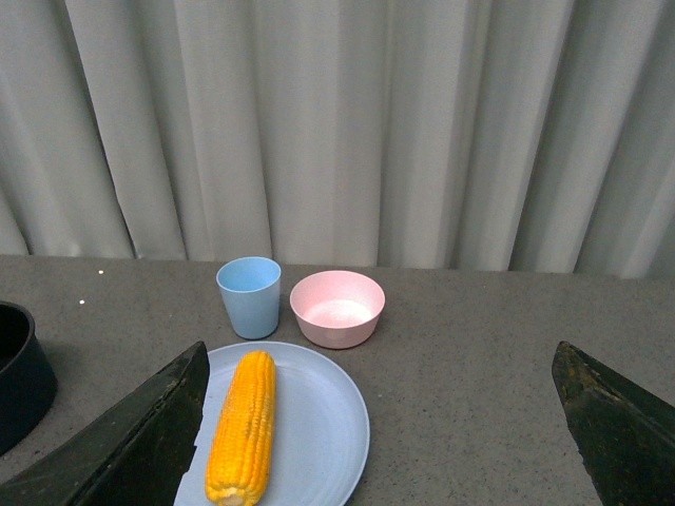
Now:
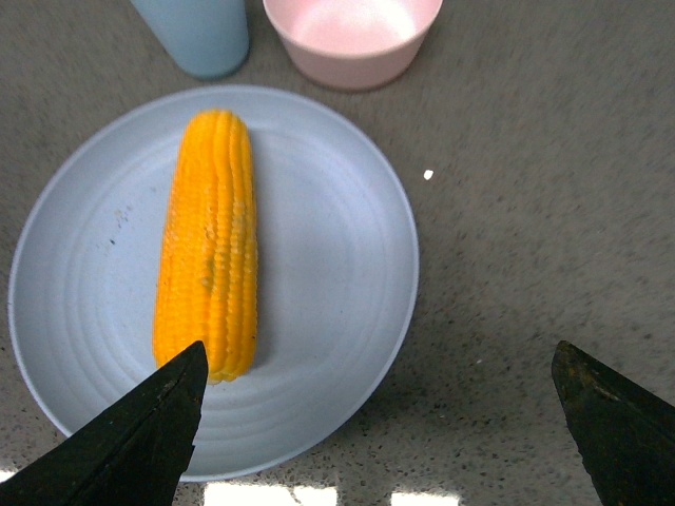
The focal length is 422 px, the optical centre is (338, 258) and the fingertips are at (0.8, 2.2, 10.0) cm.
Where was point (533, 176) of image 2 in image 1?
[444, 398]
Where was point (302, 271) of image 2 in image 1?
[299, 447]
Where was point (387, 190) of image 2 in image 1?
[354, 400]
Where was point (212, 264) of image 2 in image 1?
[250, 424]
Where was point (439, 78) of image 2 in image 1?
[387, 344]
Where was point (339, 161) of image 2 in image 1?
[326, 384]
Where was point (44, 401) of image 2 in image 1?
out of view
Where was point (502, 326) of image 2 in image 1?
[428, 487]
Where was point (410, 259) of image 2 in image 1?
[365, 439]
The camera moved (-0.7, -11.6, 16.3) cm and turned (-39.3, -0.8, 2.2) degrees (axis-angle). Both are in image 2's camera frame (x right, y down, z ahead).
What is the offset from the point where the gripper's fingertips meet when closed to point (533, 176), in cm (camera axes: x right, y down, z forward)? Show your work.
Match in image 1: (444, 398)
Lens distortion: small
Without the rotation = (444, 398) rotated by (39.3, 0.8, -2.2) degrees = (452, 92)
Parallax in y = 92 - 176 = -84 px
Pixels from centre = 92 - 258 = -166 px
Depth = (focal length * move down - pixels from centre * move ahead) / parallax = (422 * (-11.6) - (-166) * 16.3) / (-84) = (-4895.2 - (-2705.8)) / (-84) = -2189.4 / (-84) = 26.1 cm
Right of the camera = (x - centre x) * depth / focal length = (533 - 338) * 26.1 / 422 = 12.1 cm
Down from the camera = (y - centre y) * depth / focal length = (176 - 258) * 26.1 / 422 = -5.1 cm
From the fingertips = (right, down, depth) - fingertips = (12.1, -5.1, 26.1) - (0.8, 2.2, 10.0) = (11.3, -7.3, 16.1) cm
Would the fingertips close on that exact spot? no
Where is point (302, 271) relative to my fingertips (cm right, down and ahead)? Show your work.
Match in image 1: (299, 447)
Lens distortion: small
Without the rotation = (299, 447) rotated by (39.3, 0.8, -2.2) degrees = (308, 145)
Parallax in y = 145 - 271 = -126 px
Pixels from centre = 145 - 258 = -113 px
Depth = (focal length * move down - pixels from centre * move ahead) / parallax = (422 * (-11.6) - (-113) * 16.3) / (-126) = (-4895.2 - (-1841.9)) / (-126) = -3053.3 / (-126) = 24.2 cm
Right of the camera = (x - centre x) * depth / focal length = (302 - 338) * 24.2 / 422 = -2.1 cm
Down from the camera = (y - centre y) * depth / focal length = (271 - 258) * 24.2 / 422 = 0.7 cm
From the fingertips = (right, down, depth) - fingertips = (-2.1, 0.7, 24.2) - (0.8, 2.2, 10.0) = (-2.9, -1.5, 14.2) cm
Would the fingertips close on that exact spot? no
